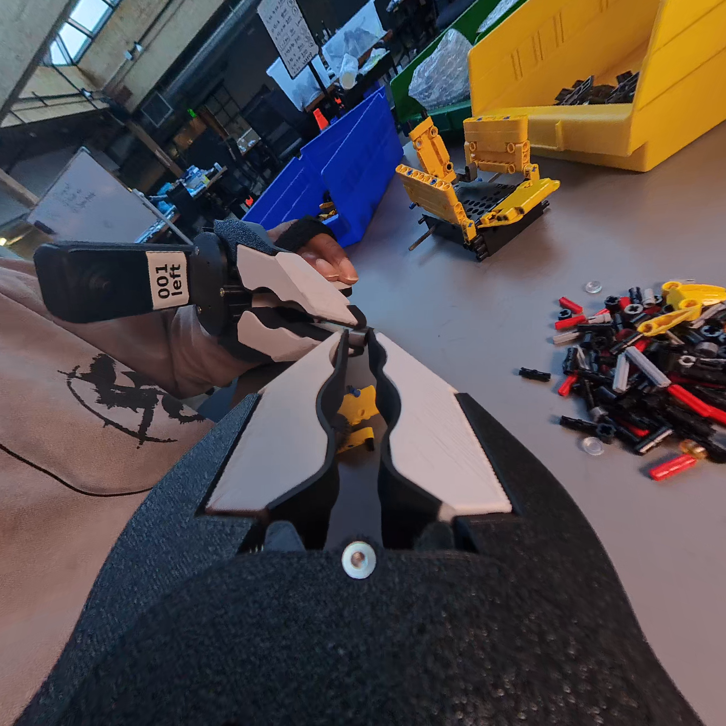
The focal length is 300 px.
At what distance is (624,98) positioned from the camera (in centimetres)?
25.2

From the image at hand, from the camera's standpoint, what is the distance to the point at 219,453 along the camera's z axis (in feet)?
0.24

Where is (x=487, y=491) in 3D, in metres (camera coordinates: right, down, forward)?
(0.027, 0.028, 0.067)

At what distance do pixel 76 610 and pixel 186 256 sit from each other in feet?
0.74

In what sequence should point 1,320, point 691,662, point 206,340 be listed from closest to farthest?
point 691,662
point 1,320
point 206,340

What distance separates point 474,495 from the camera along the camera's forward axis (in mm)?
66

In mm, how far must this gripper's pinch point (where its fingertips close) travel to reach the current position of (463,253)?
192

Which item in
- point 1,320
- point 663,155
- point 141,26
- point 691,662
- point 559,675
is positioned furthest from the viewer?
point 141,26

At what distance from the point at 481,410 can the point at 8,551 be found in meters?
0.26

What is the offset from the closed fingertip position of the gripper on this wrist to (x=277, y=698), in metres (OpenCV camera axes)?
(-0.011, 0.056, -0.115)

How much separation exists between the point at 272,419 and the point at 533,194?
0.24m

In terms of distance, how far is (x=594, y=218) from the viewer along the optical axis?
0.23 m

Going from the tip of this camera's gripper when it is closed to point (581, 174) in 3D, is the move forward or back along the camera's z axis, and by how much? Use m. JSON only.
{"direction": "forward", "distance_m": 0.111}

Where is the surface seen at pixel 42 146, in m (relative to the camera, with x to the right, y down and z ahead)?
(-5.067, -3.413, 4.811)

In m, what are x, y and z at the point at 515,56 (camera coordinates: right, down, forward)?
(0.157, -0.316, 0.314)

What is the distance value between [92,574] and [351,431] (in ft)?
0.59

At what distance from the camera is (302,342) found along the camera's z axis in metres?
0.17

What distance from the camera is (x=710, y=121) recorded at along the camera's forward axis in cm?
20.8

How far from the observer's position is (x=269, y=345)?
188mm

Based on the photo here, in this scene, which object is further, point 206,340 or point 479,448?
point 206,340

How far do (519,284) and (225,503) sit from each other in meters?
0.24

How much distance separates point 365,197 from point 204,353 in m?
0.32

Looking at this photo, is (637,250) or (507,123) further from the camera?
(507,123)

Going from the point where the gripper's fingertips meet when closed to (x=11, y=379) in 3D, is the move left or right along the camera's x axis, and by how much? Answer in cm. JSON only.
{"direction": "left", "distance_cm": 25.4}

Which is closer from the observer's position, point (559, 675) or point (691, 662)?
point (559, 675)

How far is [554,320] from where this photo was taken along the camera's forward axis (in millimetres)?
197

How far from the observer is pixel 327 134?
0.59m
